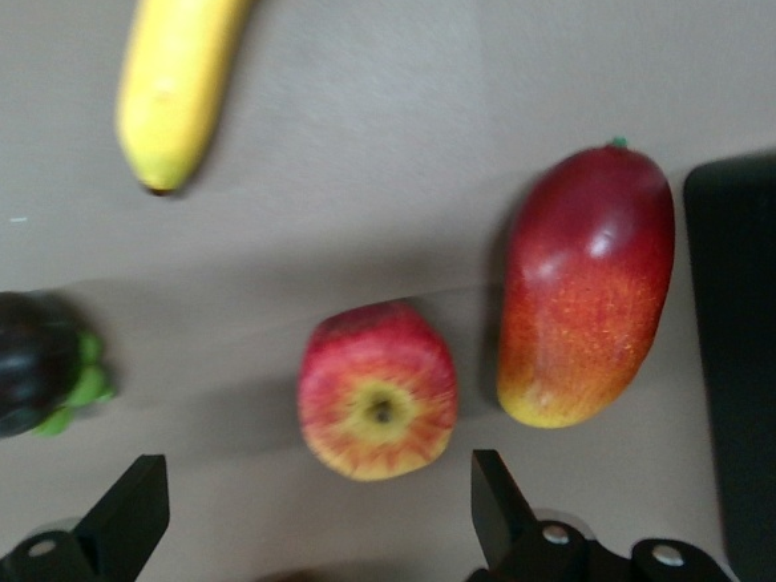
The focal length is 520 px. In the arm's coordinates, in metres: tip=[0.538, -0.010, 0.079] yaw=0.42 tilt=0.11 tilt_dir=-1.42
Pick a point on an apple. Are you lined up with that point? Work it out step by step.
Apple: pixel (378, 389)
Spot straight below the gripper: (329, 420)
Gap right in the image ≈ 0.019 m
Gap up in the image ≈ 0.010 m
Image right, in the arm's axes = (cos(yaw), sin(yaw)) = (cos(0.42), sin(0.42)) = (0.913, 0.408)
Image up, in the arm's axes = (-sin(yaw), cos(yaw)) = (-0.408, 0.913)
Move = gap right × image right + gap up × image up = 0.019 × (0.913, 0.408) + 0.010 × (-0.408, 0.913) = (0.013, 0.017) m
Goal = tip + move = (0.538, -0.010) + (0.013, 0.017) = (0.551, 0.007) m
Distance to move = √(0.013² + 0.017²) = 0.021 m
Lined up (within 0.02 m)? 0.021 ≥ 0.02, so no
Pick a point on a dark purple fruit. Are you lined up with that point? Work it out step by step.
Dark purple fruit: pixel (5, 362)
Spot straight below the gripper: (329, 420)
Gap right in the image ≈ -0.129 m
Gap up in the image ≈ 0.019 m
Image right, in the arm's axes = (cos(yaw), sin(yaw)) = (cos(0.42), sin(0.42)) = (0.913, 0.408)
Image up, in the arm's axes = (-sin(yaw), cos(yaw)) = (-0.408, 0.913)
Move = gap right × image right + gap up × image up = -0.129 × (0.913, 0.408) + 0.019 × (-0.408, 0.913) = (-0.126, -0.035) m
Goal = tip + move = (0.538, -0.010) + (-0.126, -0.035) = (0.412, -0.045) m
Distance to move = √((-0.126)² + (-0.035)²) = 0.131 m
Lined up (within 0.02 m)? 0.131 ≥ 0.02, so no
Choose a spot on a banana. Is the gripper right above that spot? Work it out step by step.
Banana: pixel (184, 57)
Spot straight below the gripper: (329, 420)
Gap right in the image ≈ -0.054 m
Gap up in the image ≈ 0.135 m
Image right, in the arm's axes = (cos(yaw), sin(yaw)) = (cos(0.42), sin(0.42)) = (0.913, 0.408)
Image up, in the arm's axes = (-sin(yaw), cos(yaw)) = (-0.408, 0.913)
Move = gap right × image right + gap up × image up = -0.054 × (0.913, 0.408) + 0.135 × (-0.408, 0.913) = (-0.104, 0.101) m
Goal = tip + move = (0.538, -0.010) + (-0.104, 0.101) = (0.434, 0.091) m
Distance to move = √((-0.104)² + 0.101²) = 0.145 m
Lined up (within 0.02 m)? 0.145 ≥ 0.02, so no
